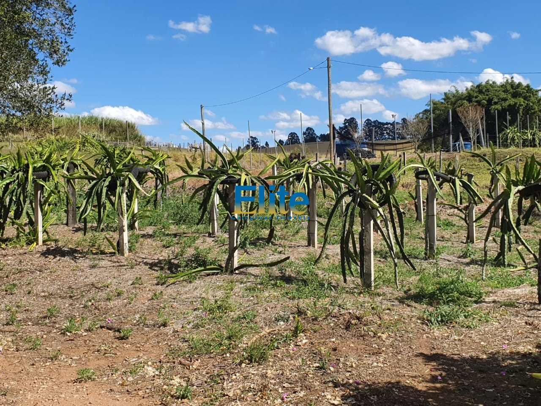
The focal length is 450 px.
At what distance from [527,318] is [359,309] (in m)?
1.48

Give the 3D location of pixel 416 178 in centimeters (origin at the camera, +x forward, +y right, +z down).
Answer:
(771, 254, -43)

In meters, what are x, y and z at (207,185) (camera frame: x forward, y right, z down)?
(5.77, -0.82, -0.22)

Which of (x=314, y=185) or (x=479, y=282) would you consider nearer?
(x=479, y=282)

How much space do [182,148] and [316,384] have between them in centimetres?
3512

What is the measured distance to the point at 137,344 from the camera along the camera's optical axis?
3.98 meters

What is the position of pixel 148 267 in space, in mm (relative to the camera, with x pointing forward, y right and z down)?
(6137, -1681, 883)

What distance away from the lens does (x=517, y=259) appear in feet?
21.6

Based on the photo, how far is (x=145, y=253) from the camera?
22.4ft

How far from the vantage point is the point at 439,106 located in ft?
135

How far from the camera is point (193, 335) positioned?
4016 millimetres

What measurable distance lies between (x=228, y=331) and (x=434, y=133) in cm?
3534

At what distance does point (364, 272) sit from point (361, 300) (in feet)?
1.46

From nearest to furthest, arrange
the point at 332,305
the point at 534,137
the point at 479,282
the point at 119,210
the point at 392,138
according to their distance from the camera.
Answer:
the point at 332,305
the point at 479,282
the point at 119,210
the point at 534,137
the point at 392,138

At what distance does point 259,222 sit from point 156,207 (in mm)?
2025

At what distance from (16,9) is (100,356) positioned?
13.8m

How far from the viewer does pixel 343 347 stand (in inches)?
144

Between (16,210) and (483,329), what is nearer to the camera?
(483,329)

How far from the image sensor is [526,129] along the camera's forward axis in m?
36.2

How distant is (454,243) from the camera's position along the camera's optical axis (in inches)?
316

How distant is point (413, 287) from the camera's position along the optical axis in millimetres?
5082

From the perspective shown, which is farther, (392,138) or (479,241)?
(392,138)

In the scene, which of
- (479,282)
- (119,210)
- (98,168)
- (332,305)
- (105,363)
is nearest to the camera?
(105,363)
